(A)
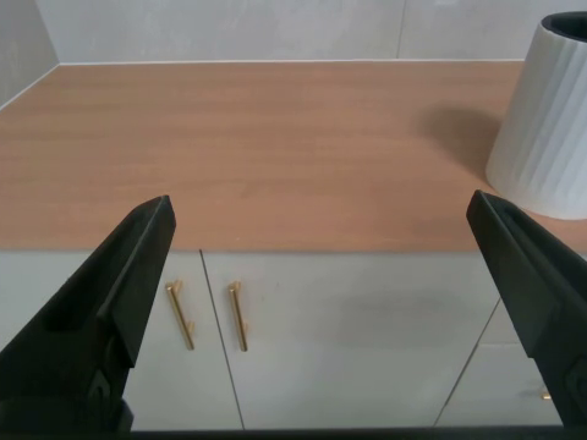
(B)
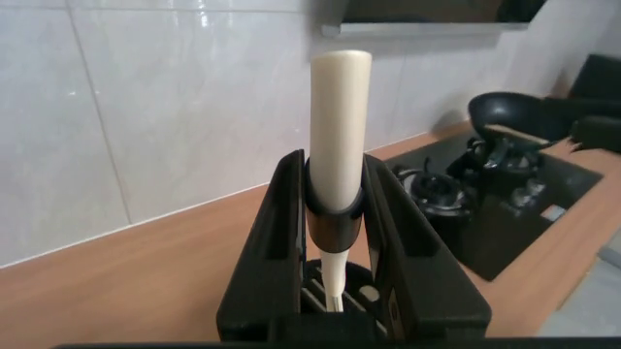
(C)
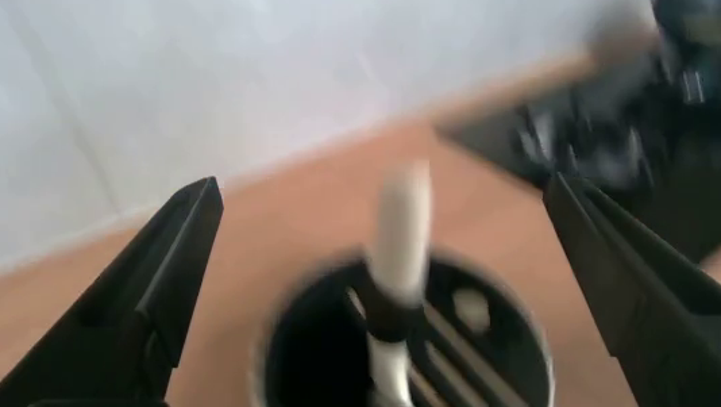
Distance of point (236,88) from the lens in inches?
around 24.4 inches

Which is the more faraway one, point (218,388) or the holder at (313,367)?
point (218,388)

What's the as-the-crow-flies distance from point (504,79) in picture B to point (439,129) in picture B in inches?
around 15.3 inches

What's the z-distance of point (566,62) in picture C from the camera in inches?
around 38.8 inches

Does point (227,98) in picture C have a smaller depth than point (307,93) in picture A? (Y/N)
Y

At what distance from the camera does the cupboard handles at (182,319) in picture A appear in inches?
around 21.7 inches

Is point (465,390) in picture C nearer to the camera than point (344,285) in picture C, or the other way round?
point (465,390) in picture C

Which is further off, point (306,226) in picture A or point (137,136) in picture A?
point (137,136) in picture A

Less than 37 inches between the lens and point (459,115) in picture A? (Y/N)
Y

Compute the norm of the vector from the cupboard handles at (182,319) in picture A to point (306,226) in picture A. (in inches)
around 8.9 inches

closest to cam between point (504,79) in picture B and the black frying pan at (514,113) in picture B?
the black frying pan at (514,113) in picture B

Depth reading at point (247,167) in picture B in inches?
around 30.2 inches

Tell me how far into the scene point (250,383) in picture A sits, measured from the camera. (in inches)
around 29.6 inches

